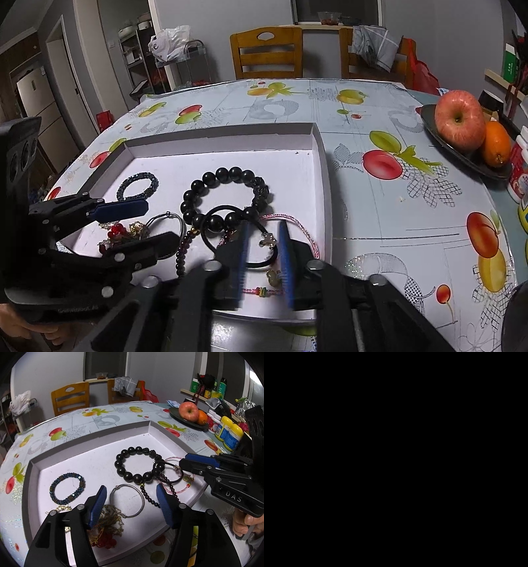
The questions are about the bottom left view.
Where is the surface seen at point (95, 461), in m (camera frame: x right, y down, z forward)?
(-0.067, 0.000, 0.179)

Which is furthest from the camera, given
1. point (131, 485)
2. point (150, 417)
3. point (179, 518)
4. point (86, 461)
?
point (150, 417)

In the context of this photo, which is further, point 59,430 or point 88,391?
point 88,391

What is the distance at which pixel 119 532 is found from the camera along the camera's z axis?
10.2 cm

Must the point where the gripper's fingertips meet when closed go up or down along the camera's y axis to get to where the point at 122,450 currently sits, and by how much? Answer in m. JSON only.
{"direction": "up", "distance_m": 0.054}

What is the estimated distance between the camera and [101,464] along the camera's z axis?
174 mm

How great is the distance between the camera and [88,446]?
19.0cm

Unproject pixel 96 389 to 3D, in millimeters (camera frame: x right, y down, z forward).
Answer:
(-407, -805, 887)

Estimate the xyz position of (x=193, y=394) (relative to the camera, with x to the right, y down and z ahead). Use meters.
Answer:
(0.556, -0.608, 0.660)

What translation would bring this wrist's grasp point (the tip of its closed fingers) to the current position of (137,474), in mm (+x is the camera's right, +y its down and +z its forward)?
(8, -16, 16)

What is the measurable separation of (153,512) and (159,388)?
4.510 feet

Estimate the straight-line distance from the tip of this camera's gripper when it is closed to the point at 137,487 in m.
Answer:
0.021

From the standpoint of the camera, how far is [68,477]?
14.8 cm

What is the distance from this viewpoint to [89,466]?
0.556 feet

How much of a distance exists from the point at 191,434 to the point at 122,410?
28.4 cm

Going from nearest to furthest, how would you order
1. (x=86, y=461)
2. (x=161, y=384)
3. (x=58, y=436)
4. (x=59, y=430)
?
(x=86, y=461)
(x=58, y=436)
(x=59, y=430)
(x=161, y=384)

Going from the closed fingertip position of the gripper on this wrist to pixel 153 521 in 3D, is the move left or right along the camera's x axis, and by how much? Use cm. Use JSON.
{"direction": "right", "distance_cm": 2.8}

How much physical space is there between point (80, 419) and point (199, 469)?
380 mm

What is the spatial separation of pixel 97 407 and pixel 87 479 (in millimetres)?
399

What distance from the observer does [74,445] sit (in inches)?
6.75

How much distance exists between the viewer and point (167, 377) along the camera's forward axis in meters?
0.824

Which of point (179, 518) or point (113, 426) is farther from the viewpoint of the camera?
point (113, 426)

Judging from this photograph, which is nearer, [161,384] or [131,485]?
[131,485]

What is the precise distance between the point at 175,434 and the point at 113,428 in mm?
186

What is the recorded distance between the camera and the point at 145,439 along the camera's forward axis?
23.8 cm

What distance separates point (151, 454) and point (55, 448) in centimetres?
18.6

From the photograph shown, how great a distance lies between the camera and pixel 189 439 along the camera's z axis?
0.274 m
